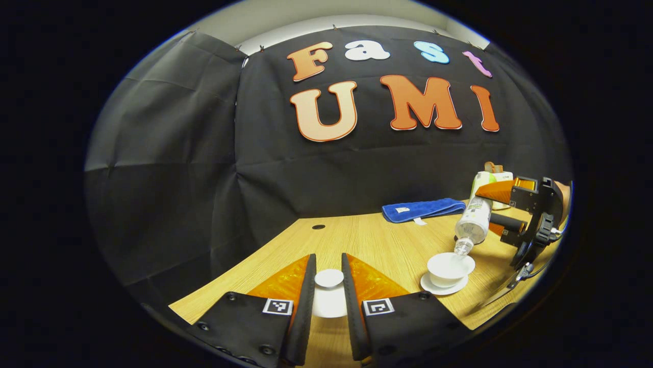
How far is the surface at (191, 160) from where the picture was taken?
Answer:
17.8 inches
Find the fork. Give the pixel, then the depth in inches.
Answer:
I can't answer that: there isn't a fork in the photo.
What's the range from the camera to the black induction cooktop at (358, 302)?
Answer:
No black induction cooktop in view, so I can't say.
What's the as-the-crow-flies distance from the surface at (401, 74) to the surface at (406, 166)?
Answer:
20.6 inches
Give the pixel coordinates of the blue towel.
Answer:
(423, 208)
